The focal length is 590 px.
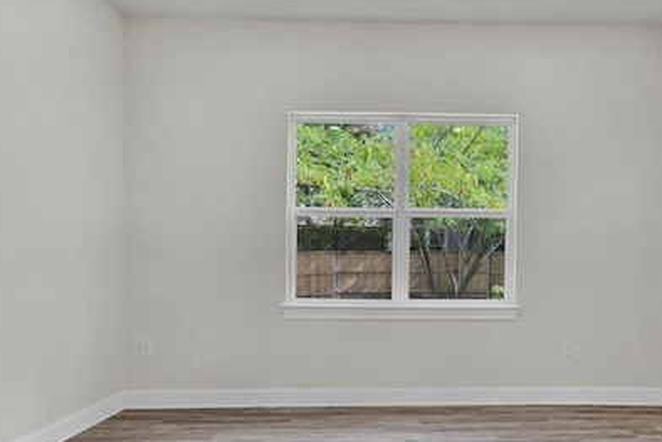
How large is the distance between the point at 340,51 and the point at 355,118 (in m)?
0.52

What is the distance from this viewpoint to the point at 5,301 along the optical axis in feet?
11.1

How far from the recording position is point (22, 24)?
362cm

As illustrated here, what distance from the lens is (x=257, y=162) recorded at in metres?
4.73

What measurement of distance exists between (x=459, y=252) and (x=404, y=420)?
139 centimetres

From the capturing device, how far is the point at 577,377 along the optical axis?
4.40 metres

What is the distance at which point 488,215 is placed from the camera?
181 inches

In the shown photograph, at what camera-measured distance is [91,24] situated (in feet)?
14.4

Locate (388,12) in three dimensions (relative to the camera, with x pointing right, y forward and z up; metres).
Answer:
(0.44, 4.48, 1.52)

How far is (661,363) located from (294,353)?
2898mm

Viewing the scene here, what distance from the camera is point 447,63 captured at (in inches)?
182

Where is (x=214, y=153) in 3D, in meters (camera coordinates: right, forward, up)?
(-0.87, 4.74, 0.50)

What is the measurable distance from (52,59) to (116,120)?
810 mm

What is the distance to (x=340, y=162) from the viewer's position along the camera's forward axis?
4.75m

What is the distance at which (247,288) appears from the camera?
4663mm

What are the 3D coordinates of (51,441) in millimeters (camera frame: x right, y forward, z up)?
(-1678, 3731, -1341)

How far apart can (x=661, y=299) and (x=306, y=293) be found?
9.23 ft

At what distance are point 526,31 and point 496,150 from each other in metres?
0.94
